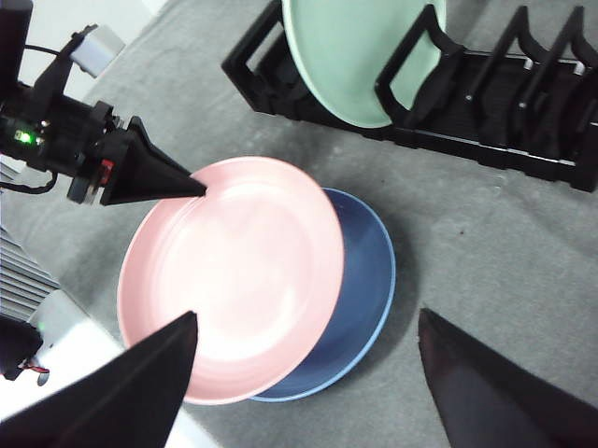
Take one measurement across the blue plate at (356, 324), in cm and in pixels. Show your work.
Physical size ≈ 16.2 cm
Opposite edges: (306, 396), (371, 209)
Size in the image = √((371 − 306)² + (396 − 209)²) = 198 px
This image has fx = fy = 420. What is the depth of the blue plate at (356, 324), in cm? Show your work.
Distance from the camera = focal length × physical size ÷ size in the image = 420 × 16.2 ÷ 198 = 34.4 cm
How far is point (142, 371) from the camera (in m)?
0.089
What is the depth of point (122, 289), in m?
0.357
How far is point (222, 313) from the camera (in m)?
0.348
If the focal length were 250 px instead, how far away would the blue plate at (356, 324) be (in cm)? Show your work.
Distance from the camera = focal length × physical size ÷ size in the image = 250 × 16.2 ÷ 198 = 20.5 cm
